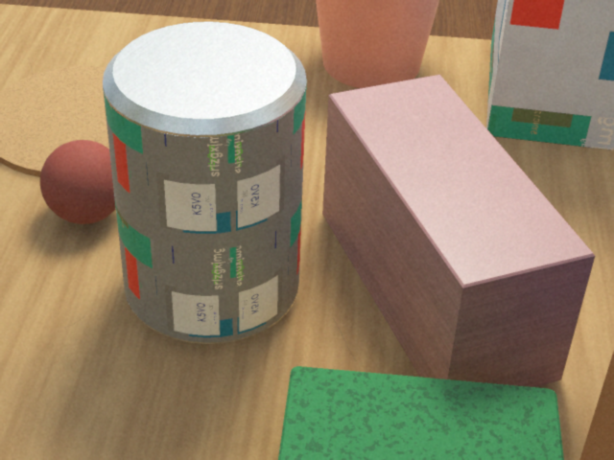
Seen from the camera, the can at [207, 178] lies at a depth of 37.7 cm.
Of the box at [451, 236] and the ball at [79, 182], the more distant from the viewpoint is the ball.
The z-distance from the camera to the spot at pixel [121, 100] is 37.5 cm.
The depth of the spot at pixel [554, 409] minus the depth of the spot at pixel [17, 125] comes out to -16.6 cm.
